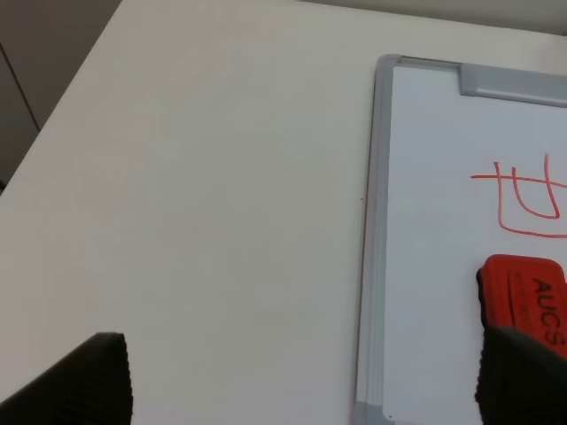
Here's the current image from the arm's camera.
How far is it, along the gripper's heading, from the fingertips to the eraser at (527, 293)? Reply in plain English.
Around 0.225 m to go.

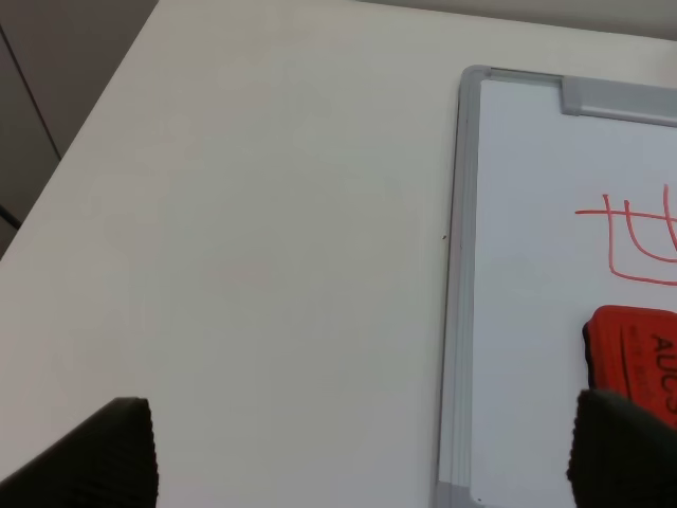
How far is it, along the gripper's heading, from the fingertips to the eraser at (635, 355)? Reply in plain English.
Around 0.220 m to go.

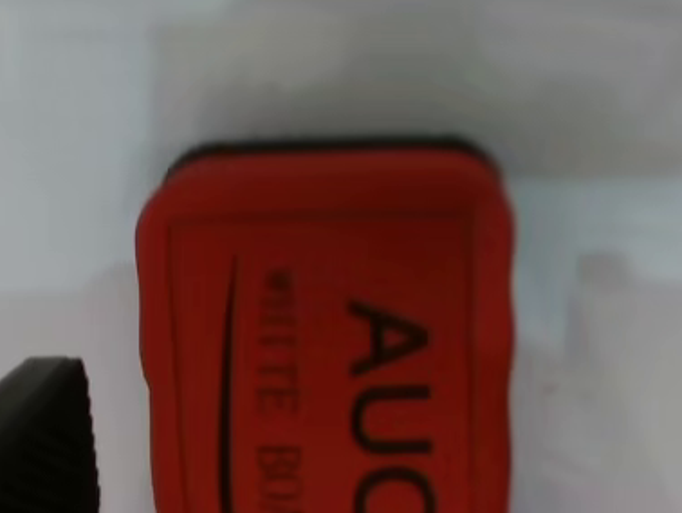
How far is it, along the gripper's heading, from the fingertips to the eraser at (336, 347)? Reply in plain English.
Around 0.029 m to go.

